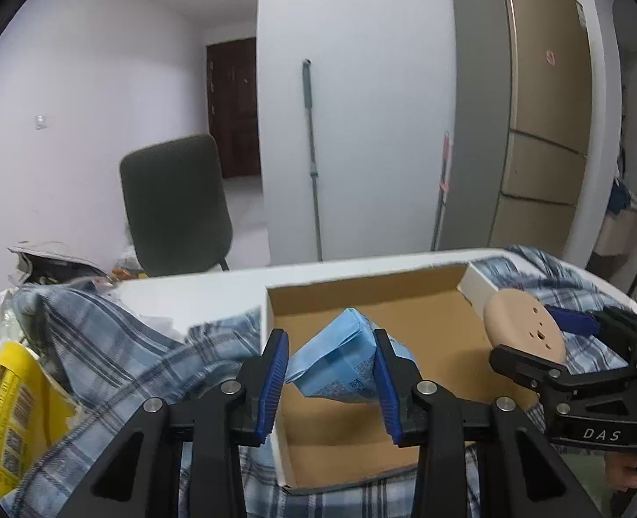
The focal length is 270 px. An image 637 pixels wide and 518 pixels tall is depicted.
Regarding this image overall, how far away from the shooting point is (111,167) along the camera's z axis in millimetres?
1503

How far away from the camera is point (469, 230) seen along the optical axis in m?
1.093

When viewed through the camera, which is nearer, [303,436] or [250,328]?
[303,436]

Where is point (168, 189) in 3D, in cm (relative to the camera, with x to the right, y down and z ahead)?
(-48.7, -22.7, 75.5)

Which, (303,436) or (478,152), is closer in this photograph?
(303,436)

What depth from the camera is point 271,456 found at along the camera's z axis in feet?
0.498

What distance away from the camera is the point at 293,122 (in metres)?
1.122

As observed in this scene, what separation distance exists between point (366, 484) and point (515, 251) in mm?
461

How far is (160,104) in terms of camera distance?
2.042m

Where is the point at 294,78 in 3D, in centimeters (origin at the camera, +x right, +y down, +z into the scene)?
(-11.5, -81.5, 101.7)

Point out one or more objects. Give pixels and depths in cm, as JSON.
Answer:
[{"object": "counter", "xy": [189, 286], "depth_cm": 33.6}, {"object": "blue packet", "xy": [343, 361], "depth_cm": 10.4}]

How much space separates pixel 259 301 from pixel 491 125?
1058 mm

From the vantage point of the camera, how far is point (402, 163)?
1.229 metres

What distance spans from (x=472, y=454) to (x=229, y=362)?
0.656ft

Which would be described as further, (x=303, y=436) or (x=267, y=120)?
(x=267, y=120)

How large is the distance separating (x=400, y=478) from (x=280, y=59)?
53.54 inches

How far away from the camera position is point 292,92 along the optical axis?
41.32 inches

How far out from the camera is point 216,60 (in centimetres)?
287.4
